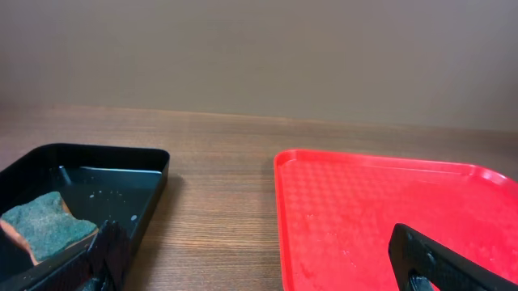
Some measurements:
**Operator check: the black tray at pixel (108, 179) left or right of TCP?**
left

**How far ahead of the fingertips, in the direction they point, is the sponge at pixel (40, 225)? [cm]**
13 centimeters

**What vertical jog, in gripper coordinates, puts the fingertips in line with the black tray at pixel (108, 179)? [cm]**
13 centimeters down

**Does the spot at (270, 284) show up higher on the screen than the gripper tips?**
no

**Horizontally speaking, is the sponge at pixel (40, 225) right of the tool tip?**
no

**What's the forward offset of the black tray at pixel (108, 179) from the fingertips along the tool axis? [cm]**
24 centimeters

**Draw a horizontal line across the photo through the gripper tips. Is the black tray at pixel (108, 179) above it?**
yes

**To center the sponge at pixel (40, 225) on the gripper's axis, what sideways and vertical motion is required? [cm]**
22 centimeters left and 11 centimeters down

